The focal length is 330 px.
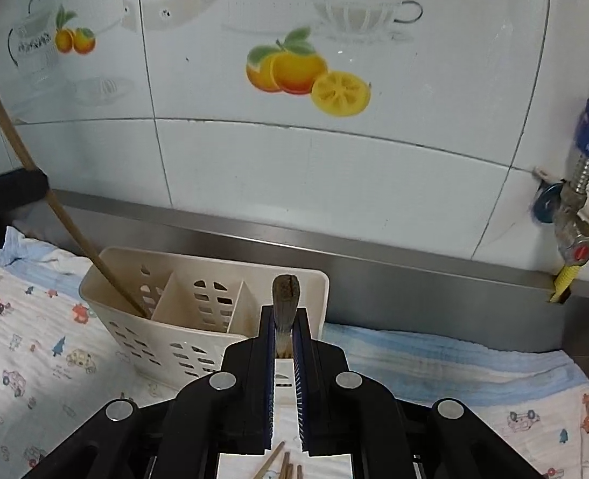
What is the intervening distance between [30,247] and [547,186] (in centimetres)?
69.5

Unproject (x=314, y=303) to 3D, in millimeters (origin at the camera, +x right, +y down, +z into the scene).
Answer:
(15, 49, 251)

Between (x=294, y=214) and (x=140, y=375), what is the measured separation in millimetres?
243

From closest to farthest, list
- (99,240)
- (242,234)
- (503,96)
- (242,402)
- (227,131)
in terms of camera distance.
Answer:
(242,402)
(503,96)
(227,131)
(242,234)
(99,240)

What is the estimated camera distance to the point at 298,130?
26.8cm

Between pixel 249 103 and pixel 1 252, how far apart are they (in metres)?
0.538

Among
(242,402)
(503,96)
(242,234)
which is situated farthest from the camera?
(242,234)

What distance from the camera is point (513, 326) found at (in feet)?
1.050

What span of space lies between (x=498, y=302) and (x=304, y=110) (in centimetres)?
27.8

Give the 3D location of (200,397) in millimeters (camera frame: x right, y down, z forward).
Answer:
(-22, 38, 70)

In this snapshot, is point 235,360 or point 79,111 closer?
point 235,360

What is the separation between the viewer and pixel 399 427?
2.48 inches

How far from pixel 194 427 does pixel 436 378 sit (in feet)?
1.116

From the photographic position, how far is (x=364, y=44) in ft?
0.684

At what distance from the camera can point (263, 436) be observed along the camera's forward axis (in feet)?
0.214

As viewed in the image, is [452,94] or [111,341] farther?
[111,341]

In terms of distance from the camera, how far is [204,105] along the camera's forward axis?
0.270 m

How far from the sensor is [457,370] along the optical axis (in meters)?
0.330

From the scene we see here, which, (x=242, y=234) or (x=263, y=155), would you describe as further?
(x=242, y=234)

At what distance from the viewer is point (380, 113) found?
0.242 m

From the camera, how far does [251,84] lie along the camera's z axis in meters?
0.249

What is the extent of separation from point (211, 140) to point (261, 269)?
0.130 meters

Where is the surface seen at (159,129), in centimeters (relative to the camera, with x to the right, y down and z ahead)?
(-13.2, -10.8, 29.4)
